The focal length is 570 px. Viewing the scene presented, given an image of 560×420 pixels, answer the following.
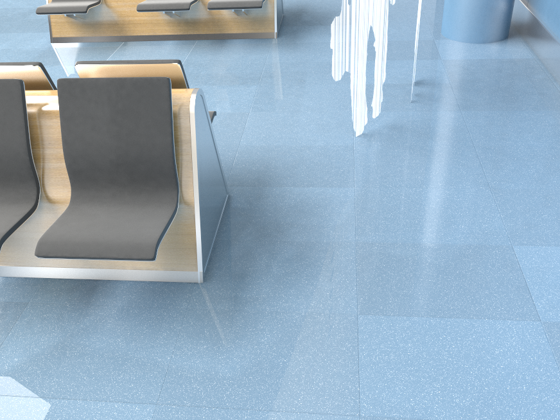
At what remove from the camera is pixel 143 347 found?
7.62 ft

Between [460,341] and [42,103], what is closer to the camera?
[460,341]

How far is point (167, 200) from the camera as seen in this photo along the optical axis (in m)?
2.49

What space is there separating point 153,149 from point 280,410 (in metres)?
1.17

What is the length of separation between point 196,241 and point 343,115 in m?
1.80

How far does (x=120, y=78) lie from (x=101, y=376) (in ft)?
3.96

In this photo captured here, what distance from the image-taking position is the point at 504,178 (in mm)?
3214

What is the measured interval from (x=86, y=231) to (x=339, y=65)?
1.77 meters

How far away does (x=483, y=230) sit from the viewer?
2842 mm

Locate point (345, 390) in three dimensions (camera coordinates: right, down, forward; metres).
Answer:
(0.24, 0.67, 2.11)

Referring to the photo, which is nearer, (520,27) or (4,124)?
(4,124)

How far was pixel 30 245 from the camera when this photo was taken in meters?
2.67

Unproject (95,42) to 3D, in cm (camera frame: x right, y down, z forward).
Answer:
(-183, -165, 558)

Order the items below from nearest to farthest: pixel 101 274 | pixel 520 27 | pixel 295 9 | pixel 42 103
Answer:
pixel 42 103 < pixel 101 274 < pixel 520 27 < pixel 295 9

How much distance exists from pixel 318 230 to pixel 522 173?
1.27 metres

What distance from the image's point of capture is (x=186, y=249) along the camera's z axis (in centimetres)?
259

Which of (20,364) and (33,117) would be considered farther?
(33,117)

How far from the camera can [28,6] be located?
6852mm

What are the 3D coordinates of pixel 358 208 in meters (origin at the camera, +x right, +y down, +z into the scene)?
(0.42, -0.01, 3.05)

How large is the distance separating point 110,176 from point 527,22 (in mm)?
4071

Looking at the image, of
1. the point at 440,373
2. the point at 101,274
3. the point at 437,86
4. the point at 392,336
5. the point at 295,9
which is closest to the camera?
the point at 440,373

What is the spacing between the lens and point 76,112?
241cm

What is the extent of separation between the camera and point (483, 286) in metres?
2.52
